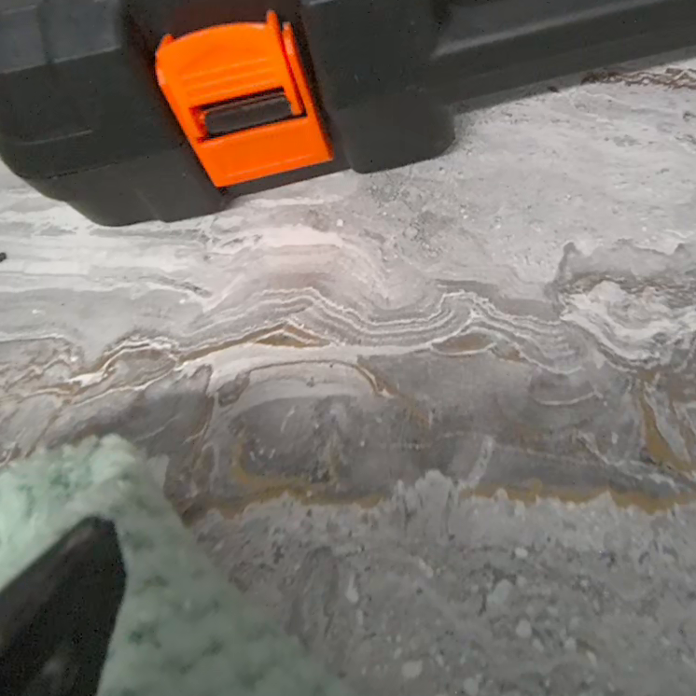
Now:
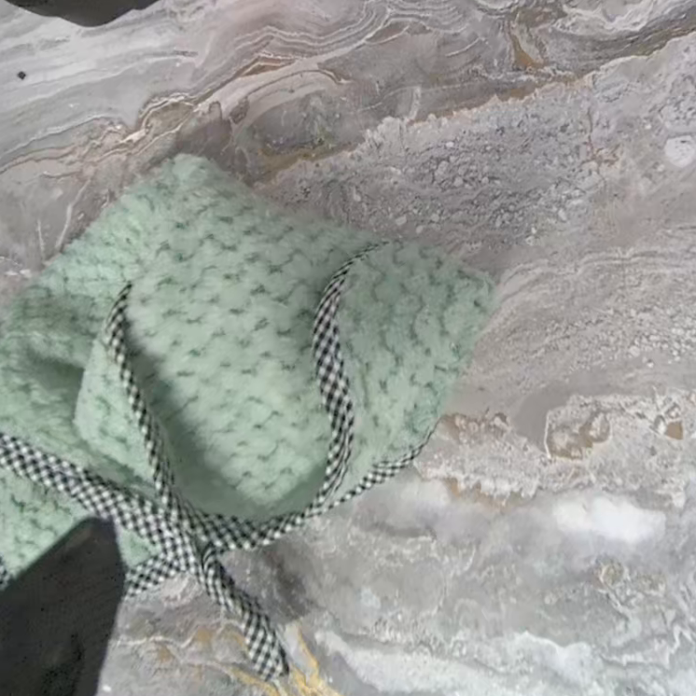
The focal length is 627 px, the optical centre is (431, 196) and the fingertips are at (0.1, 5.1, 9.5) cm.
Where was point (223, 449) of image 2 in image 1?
out of view
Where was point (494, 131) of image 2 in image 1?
[597, 554]
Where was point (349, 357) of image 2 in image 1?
out of view
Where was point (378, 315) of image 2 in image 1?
out of view
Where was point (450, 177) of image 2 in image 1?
[510, 615]
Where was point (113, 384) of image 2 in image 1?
out of view
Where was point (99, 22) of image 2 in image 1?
[114, 222]
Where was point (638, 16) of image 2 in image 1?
out of view
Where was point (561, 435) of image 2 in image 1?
out of view
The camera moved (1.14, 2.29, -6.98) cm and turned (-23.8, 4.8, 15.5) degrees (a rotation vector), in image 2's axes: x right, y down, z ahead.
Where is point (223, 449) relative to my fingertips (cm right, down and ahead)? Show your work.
In image 1: out of view, so can't triangulate
Depth by eye ~ 19.1 cm
Right of the camera ~ -6.3 cm
Down from the camera ~ 7.2 cm
From the fingertips = (right, down, depth) - fingertips = (-6.3, 7.2, 19.1) - (0.1, 5.1, 9.5) = (-6.4, 2.1, 9.6) cm
Between the fingers? no
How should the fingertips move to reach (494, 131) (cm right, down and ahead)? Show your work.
In image 1: (597, 554)
Lens distortion: small, but non-square pixels can throw off triangulation
Depth by eye ~ 22.5 cm
Right of the camera = (x - centre x) * depth / focal length = (494 - 431) * 22.5 / 627 = 2.3 cm
Down from the camera = (y - centre y) * depth / focal length = (131 - 196) * 22.5 / 627 = -2.3 cm
From the fingertips = (right, down, depth) - fingertips = (2.3, -2.3, 22.5) - (0.1, 5.1, 9.5) = (2.2, -7.4, 13.0) cm
Between the fingers? no
